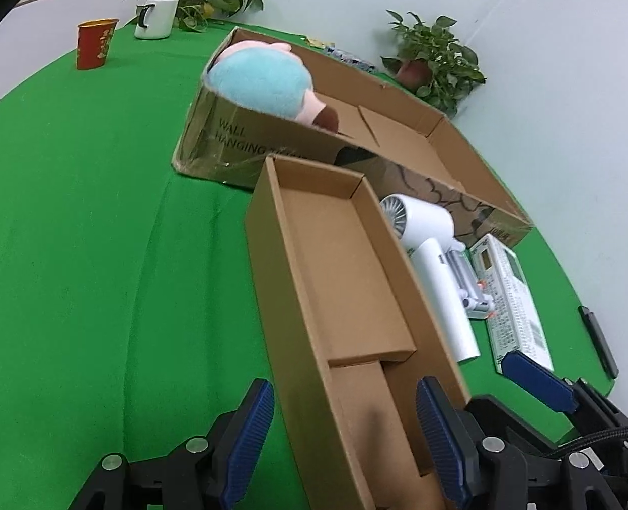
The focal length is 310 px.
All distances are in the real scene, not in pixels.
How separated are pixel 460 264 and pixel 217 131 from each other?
0.828 feet

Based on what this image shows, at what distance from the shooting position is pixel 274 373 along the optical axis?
0.156 meters

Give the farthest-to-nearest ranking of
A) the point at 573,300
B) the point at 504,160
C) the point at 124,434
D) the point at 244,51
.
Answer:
the point at 504,160 → the point at 573,300 → the point at 244,51 → the point at 124,434

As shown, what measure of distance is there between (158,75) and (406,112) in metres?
0.480

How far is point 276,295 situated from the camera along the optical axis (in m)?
0.160

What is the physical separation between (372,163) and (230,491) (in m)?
0.248

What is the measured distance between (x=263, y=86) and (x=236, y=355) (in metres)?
0.191

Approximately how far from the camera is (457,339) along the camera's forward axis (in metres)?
0.204

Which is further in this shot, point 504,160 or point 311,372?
point 504,160

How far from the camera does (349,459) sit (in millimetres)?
94

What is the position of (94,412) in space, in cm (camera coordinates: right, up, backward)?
(-11.1, -7.0, -10.8)

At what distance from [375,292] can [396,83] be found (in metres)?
1.191

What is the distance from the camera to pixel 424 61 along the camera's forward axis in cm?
97.2

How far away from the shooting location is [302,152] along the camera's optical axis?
0.780 feet

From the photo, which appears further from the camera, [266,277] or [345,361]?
[266,277]

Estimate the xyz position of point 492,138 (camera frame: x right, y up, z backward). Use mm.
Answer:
(594, 428, -882)

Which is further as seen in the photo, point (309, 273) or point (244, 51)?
point (244, 51)

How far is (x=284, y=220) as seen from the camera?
16.8 cm

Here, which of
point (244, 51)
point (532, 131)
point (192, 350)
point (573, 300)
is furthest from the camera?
point (532, 131)

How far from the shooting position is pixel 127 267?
0.552ft

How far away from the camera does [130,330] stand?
0.145 meters

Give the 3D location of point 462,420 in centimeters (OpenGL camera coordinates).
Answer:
(4.6, -5.0, -7.8)

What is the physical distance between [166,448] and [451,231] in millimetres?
271
